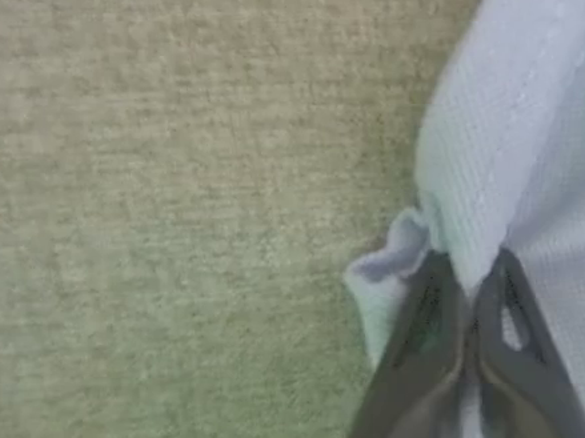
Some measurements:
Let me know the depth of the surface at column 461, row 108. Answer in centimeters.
I'd say 8.8cm.

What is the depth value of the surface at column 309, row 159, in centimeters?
I'd say 9.4cm.

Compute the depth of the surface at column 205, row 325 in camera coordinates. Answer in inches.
Around 4.0in.

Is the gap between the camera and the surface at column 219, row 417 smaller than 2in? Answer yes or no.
no

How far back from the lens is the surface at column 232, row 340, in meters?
It's roughly 0.101m from the lens.

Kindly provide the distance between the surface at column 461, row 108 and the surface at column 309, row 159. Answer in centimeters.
~2.3cm

